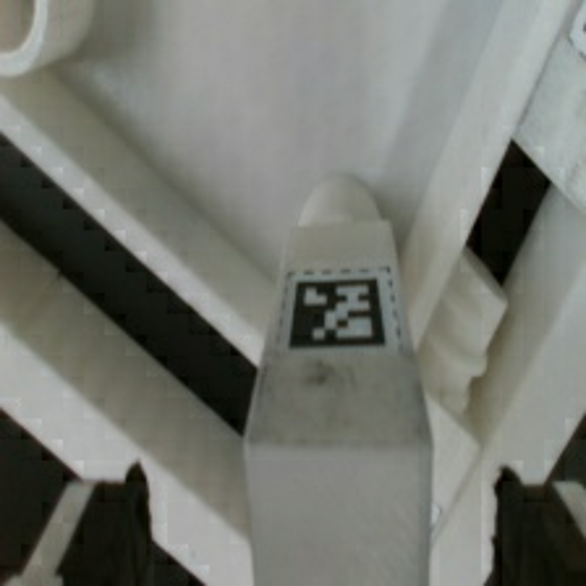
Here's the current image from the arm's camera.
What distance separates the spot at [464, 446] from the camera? 0.137m from the camera.
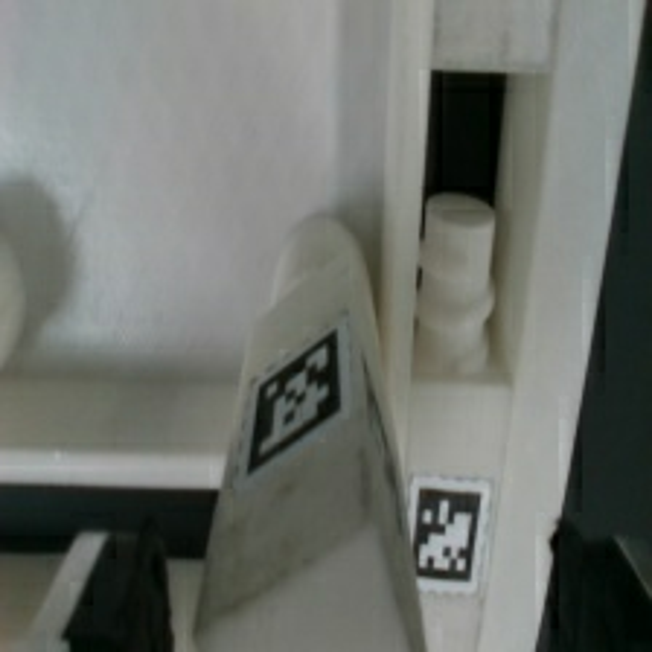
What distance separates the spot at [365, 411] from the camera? 0.083m from the camera.
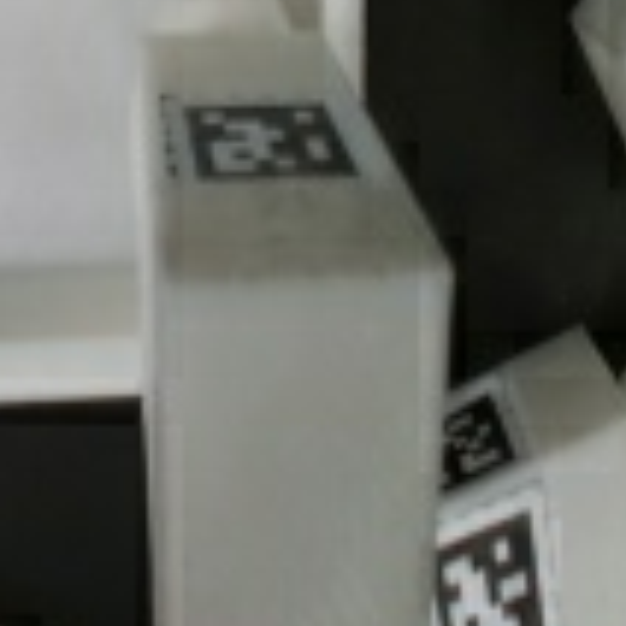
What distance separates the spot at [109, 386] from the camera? 0.168m from the camera.
